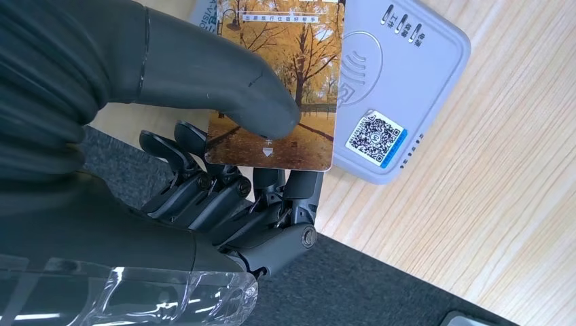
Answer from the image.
depth reading for the point at (513,202): 19 centimeters
the point at (514,270) z-depth: 21 centimeters
camera proximity the point at (492,303) vs the point at (397,282): The point at (492,303)
range to the point at (530,304): 22 centimeters
measured depth of the point at (365,310): 114 centimeters
depth of the point at (335,246): 105 centimeters
